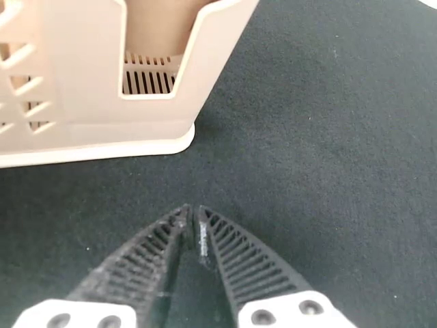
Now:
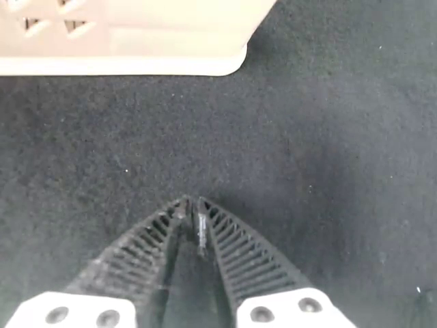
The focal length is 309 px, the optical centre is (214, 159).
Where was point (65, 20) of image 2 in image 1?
[30, 122]
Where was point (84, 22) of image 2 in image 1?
[47, 122]
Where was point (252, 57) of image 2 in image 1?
[200, 136]
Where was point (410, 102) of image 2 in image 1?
[342, 161]
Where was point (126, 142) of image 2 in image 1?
[87, 222]
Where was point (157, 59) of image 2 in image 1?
[115, 144]
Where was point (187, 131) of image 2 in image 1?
[145, 205]
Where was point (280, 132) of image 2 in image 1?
[231, 198]
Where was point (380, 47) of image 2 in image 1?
[309, 118]
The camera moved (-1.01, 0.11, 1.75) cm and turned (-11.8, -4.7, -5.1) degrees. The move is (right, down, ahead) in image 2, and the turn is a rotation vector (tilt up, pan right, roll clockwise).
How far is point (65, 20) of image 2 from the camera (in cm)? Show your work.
Match in image 1: (30, 122)
Lens distortion: small
With the camera's turn undone = (30, 122) rotated by (11.8, 4.7, 5.1) degrees = (61, 43)
Disparity in y = 43 - 20 = 23 px
Pixels from centre = 43 - 159 = -116 px
Depth = (focal length * move down - pixels from centre * move ahead) / disparity = (309 * 0.11 - (-116) * 1.75) / 23 = (33.99 - (-203)) / 23 = 236.99 / 23 = 10.3 cm
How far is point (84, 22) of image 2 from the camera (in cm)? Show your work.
Match in image 1: (47, 122)
Lens distortion: small
With the camera's turn undone = (47, 122) rotated by (11.8, 4.7, 5.1) degrees = (78, 44)
Disparity in y = 44 - 22 = 22 px
Pixels from centre = 44 - 159 = -115 px
Depth = (focal length * move down - pixels from centre * move ahead) / disparity = (309 * 0.11 - (-115) * 1.75) / 22 = (33.99 - (-201.25)) / 22 = 235.24 / 22 = 10.7 cm
